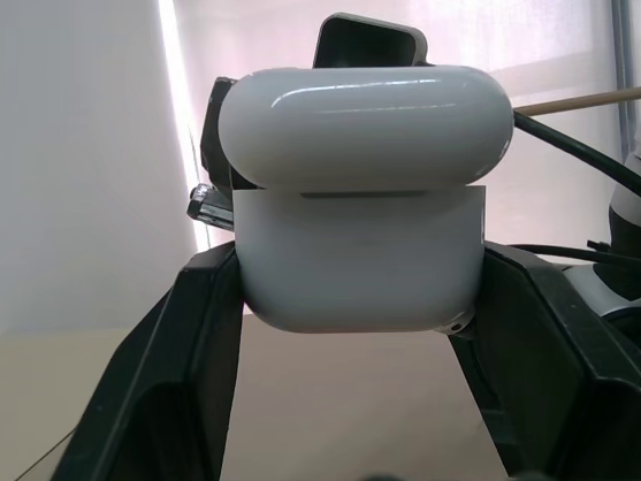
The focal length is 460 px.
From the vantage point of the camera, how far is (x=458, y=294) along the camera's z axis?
0.085 meters

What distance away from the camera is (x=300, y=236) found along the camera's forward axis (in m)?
0.084

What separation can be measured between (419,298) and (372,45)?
12.5 centimetres

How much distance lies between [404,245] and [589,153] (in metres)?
0.176

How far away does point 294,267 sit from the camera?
0.086 metres

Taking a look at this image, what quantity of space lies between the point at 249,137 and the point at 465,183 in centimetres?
3.7

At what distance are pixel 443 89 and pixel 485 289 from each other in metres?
0.039

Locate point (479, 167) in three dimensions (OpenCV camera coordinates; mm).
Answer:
(26, -12, 74)

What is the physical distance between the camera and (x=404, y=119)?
0.069 meters

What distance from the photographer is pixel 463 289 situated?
3.34 inches

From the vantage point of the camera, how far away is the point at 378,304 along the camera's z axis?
0.087 meters

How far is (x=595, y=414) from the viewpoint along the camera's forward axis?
6.1cm

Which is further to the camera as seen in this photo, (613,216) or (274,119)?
(613,216)

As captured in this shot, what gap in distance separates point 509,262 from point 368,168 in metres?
0.031

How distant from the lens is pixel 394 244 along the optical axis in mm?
84

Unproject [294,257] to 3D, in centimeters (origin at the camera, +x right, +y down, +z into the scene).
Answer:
(-0.5, 0.3, 8.5)

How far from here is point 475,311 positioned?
0.090 meters

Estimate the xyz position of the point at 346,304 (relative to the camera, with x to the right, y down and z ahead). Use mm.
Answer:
(5, 12, 87)

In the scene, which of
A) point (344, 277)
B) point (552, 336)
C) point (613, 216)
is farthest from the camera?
point (613, 216)

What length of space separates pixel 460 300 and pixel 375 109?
40mm

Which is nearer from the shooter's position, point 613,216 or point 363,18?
point 363,18

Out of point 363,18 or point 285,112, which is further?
point 363,18

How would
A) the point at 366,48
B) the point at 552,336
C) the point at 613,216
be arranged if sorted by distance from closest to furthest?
1. the point at 552,336
2. the point at 366,48
3. the point at 613,216
